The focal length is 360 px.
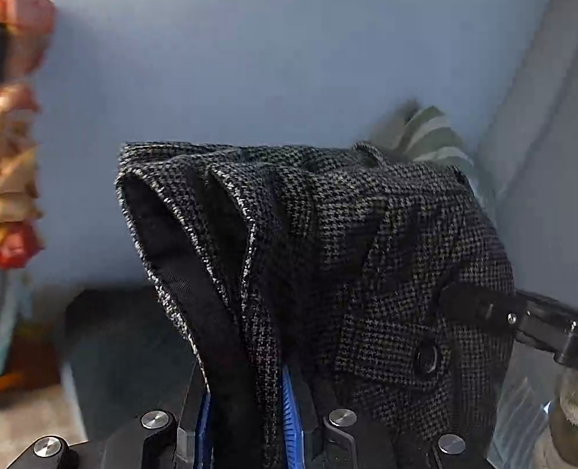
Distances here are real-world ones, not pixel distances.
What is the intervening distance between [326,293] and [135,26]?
0.731 feet

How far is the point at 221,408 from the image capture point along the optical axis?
9.1cm

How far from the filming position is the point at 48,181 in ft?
0.752

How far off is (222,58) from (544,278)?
1084mm

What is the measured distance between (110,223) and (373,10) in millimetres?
371

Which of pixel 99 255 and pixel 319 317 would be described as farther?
pixel 99 255

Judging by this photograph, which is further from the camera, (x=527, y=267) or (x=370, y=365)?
(x=527, y=267)

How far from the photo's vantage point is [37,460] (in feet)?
0.175

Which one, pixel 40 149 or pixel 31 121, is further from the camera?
pixel 40 149

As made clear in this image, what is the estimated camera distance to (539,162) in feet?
2.861

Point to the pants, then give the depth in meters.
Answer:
(348, 268), 0.129 meters

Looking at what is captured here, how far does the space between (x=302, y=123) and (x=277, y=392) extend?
348 mm

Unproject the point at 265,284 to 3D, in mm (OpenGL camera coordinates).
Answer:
(-7, -14, -102)

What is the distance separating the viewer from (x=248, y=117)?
338 millimetres

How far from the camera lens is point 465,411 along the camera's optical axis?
14.1 cm

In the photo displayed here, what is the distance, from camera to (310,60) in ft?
1.127

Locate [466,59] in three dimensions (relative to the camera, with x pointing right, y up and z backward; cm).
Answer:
(35.3, 34.3, -57.7)

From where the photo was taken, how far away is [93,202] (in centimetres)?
27.1
